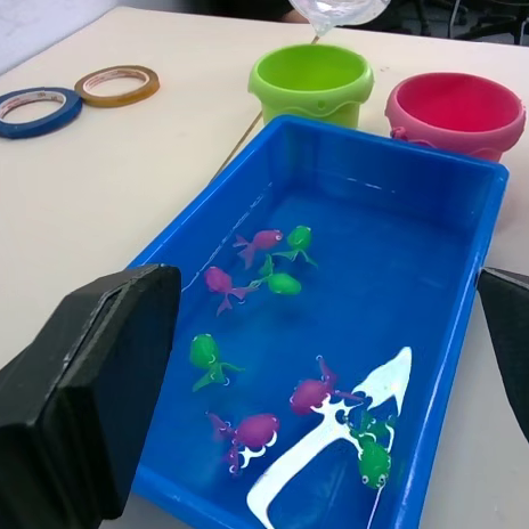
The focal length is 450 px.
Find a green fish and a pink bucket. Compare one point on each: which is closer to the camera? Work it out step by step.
Green fish: at (205, 351), depth ≈ 27.8 cm
Pink bucket: at (463, 113), depth ≈ 41.5 cm
Depths: 27.8 < 41.5
Closer to the camera: green fish
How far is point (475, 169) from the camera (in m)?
0.34
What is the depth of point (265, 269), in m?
0.34
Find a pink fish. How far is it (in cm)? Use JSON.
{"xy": [266, 238], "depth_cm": 35.4}
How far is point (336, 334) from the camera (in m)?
0.30
